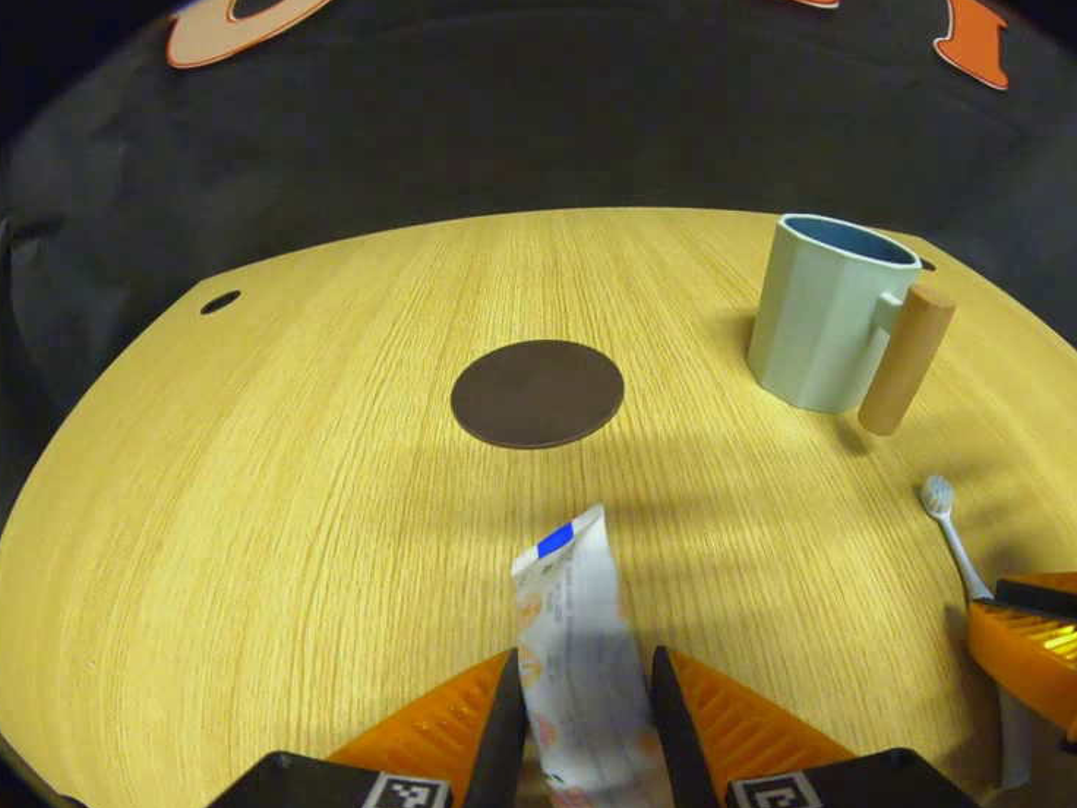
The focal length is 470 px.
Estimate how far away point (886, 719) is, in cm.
12.5
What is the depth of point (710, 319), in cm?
29.3
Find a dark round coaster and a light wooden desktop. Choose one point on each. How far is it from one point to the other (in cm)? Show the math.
Dark round coaster: pixel (537, 393), depth ≈ 24.1 cm
Light wooden desktop: pixel (236, 539), depth ≈ 18.1 cm
Difference across the image ≈ 16.8 cm
Depth difference = 24.1 - 18.1 = 6.0 cm
Distance = √(difference across the image² + depth difference²) = √(16.8² + 6.0²) = 17.8 cm
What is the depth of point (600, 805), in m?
0.095
